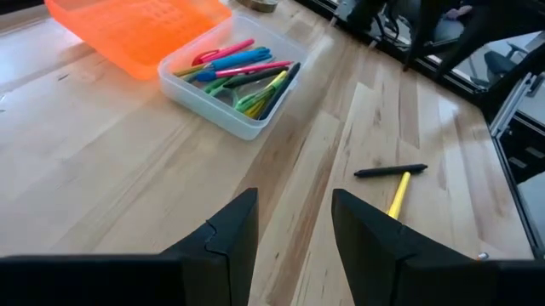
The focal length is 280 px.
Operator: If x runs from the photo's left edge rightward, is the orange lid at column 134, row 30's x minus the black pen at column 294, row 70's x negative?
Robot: Yes
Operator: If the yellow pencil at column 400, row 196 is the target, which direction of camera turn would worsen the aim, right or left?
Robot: Left
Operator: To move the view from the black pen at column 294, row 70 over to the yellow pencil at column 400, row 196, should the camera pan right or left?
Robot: Right
